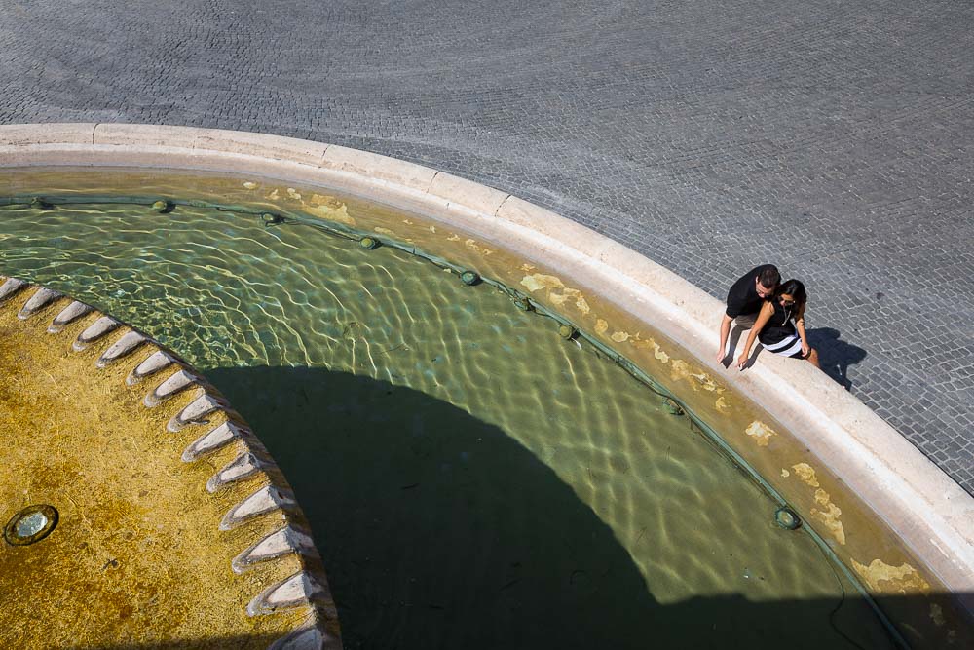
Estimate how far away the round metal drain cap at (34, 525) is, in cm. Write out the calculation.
Opposite edges: (3, 537), (57, 511)
Actual size ≈ 30.3 cm
Size in the image = sqrt((57 - 3)^2 + (537 - 511)^2) = 60 px
Focal length ≈ 770 px
Depth = focal length * actual size / size in the image = 770 * 30.3 / 60 = 388.9 cm
